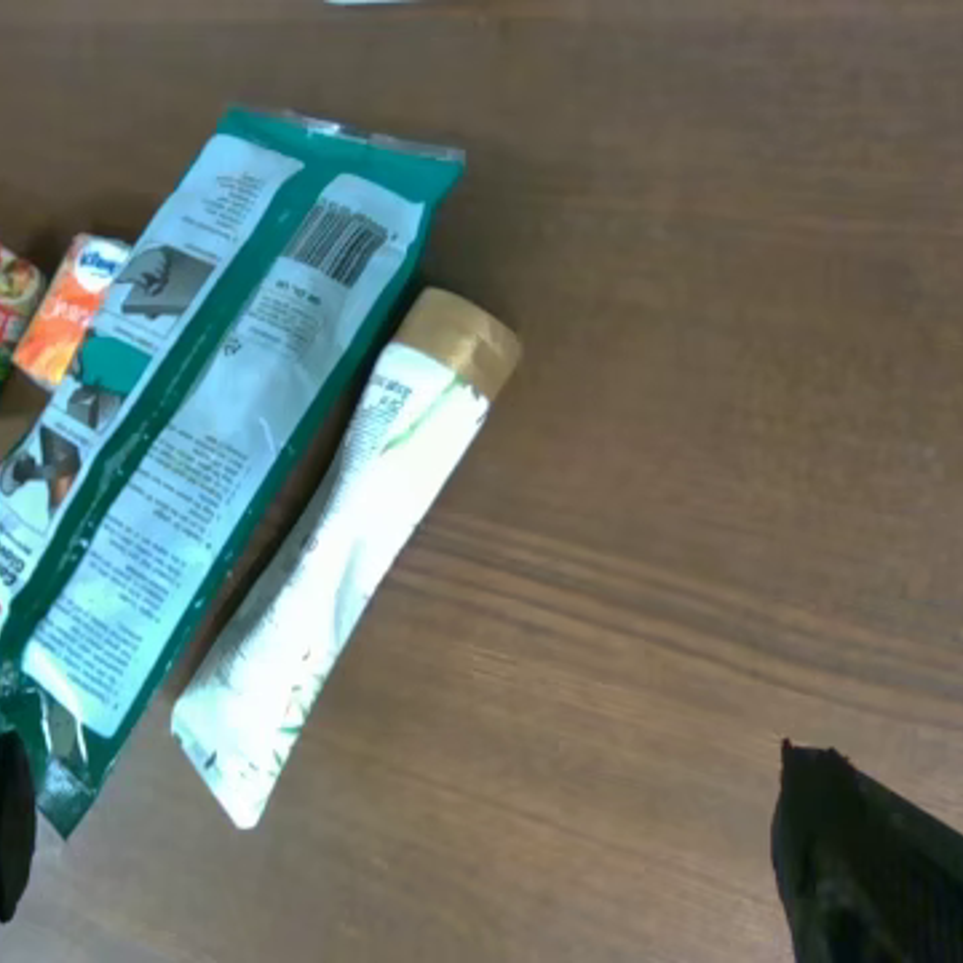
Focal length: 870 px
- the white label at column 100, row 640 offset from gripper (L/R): 4.2 inches left
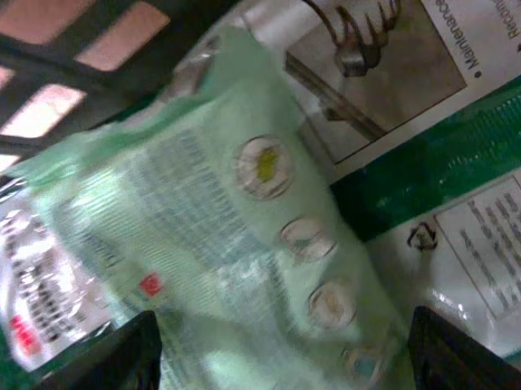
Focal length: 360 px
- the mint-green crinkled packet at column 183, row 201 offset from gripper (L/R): 1.0 inches left
